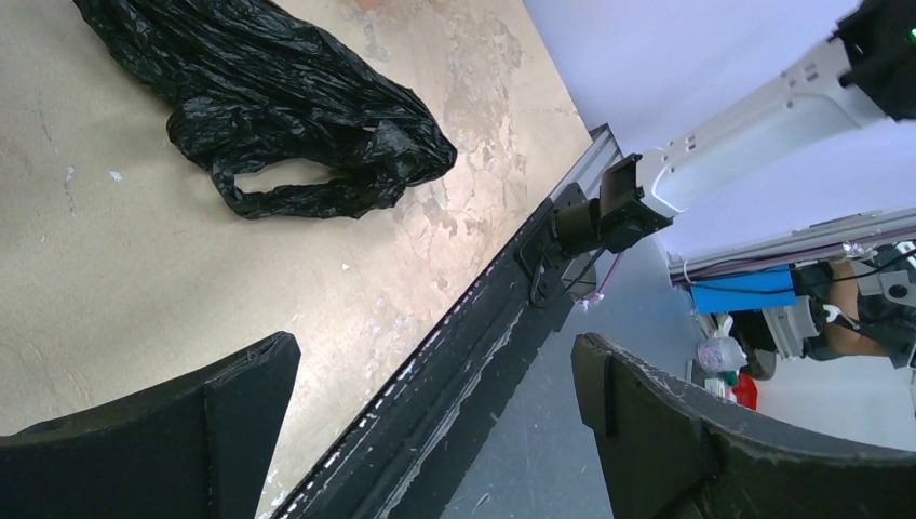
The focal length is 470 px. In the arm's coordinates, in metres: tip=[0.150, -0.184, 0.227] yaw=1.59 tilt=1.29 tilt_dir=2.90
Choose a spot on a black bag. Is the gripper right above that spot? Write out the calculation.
Black bag: pixel (274, 94)
Going straight down, the gripper lands at: (220, 388)
Gap right in the image ≈ -0.019 m (as if seen from straight overhead; perspective puts the point's pixel right of the landing spot)
Gap up in the image ≈ 0.183 m
Image right, in the arm's axes = (cos(yaw), sin(yaw)) = (cos(1.59), sin(1.59)) = (-0.019, 1.000)
Image up, in the arm's axes = (-sin(yaw), cos(yaw)) = (-1.000, -0.019)
Move = gap right × image right + gap up × image up = -0.019 × (-0.019, 1.000) + 0.183 × (-1.000, -0.019) = (-0.183, -0.022) m
Target = tip + move = (0.150, -0.184) + (-0.183, -0.022) = (-0.033, -0.206) m
Length of the move = √((-0.183)² + (-0.022)²) = 0.184 m
Lined up (within 0.02 m)? 0.184 ≥ 0.02, so no
